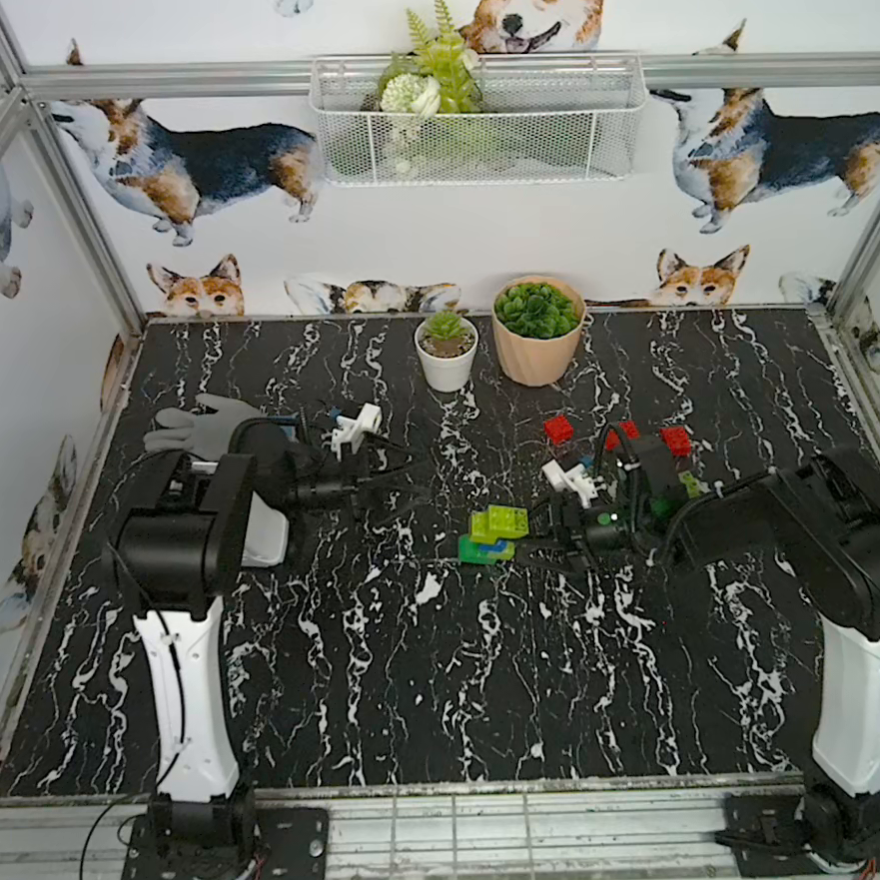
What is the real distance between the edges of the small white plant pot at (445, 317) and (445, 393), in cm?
12.4
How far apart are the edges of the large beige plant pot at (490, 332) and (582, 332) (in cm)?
13.1
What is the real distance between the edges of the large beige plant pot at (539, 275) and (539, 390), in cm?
17.1
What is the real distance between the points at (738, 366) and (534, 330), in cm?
34.8
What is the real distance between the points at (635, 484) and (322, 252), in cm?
64.8
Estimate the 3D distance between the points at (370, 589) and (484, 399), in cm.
34.2
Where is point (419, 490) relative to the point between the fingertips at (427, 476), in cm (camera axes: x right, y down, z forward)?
-1.2, 2.3, 4.1
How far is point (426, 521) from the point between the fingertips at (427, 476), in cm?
11.5
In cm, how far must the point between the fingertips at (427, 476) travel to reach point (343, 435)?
11.8
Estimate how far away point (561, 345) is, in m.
1.063
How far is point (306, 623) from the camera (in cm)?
90.9
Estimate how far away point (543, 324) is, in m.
1.072
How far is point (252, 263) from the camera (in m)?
1.227
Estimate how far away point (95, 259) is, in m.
1.135
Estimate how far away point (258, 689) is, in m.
0.858
